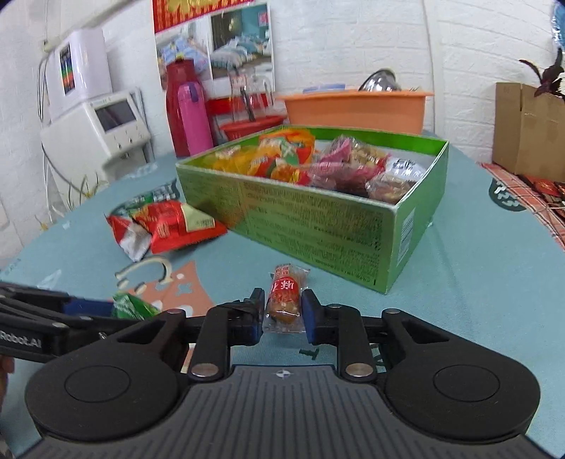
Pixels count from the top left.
distance from camera to pixel (210, 348)?

2.5 inches

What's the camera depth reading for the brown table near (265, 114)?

can't see any brown table

